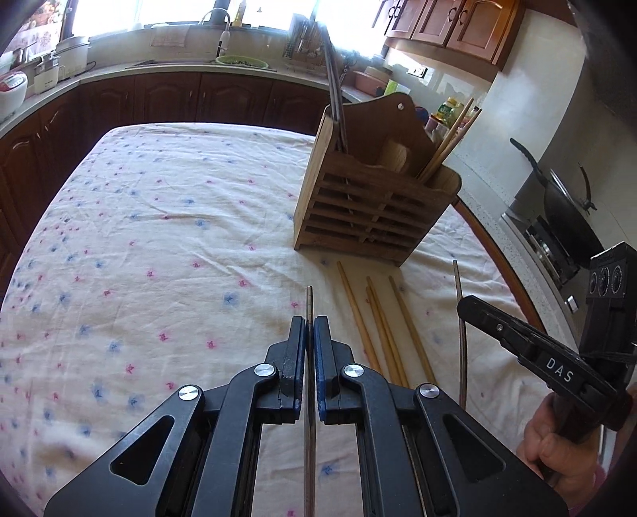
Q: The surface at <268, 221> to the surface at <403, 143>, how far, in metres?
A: 0.181 m
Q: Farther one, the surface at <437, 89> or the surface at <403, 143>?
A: the surface at <437, 89>
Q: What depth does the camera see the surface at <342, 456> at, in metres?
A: 0.142 m
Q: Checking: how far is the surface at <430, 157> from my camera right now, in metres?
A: 0.247 m
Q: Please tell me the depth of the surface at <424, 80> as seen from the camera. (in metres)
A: 1.131 m
